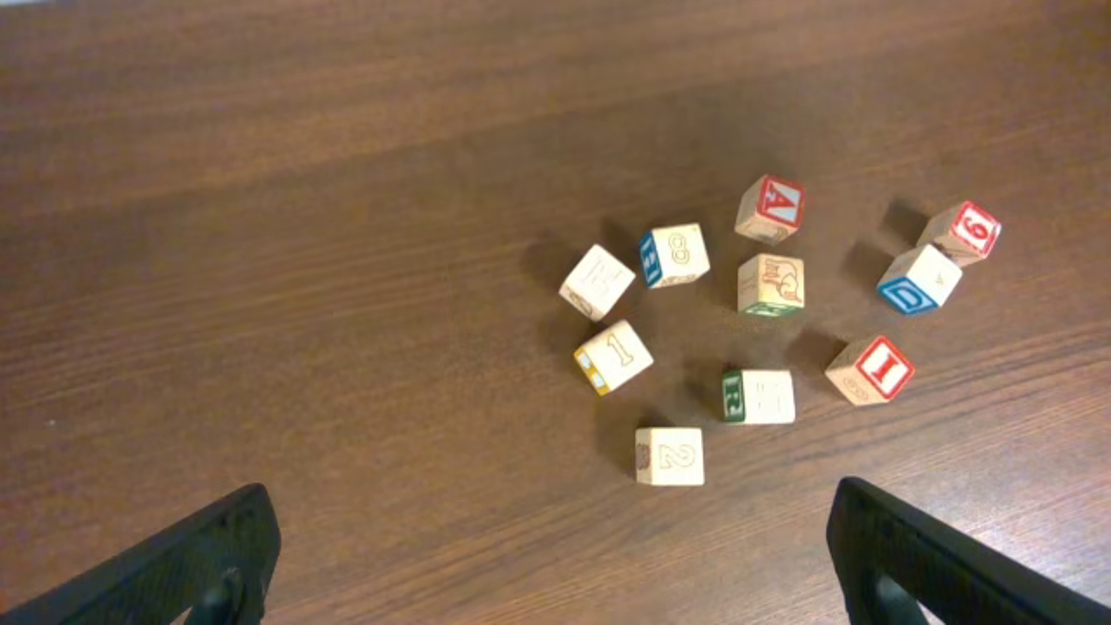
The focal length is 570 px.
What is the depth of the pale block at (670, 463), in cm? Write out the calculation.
True size ≈ 3.1 cm
Opposite edges: (670, 427), (670, 485)
Size in pixels = 485 − 427 = 58 px
Distance from the camera = focal length × true size / size in pixels = 570 × 3.1 / 58 = 30.5 cm
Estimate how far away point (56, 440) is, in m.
0.296
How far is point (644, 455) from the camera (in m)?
0.317
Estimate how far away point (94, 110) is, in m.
0.342
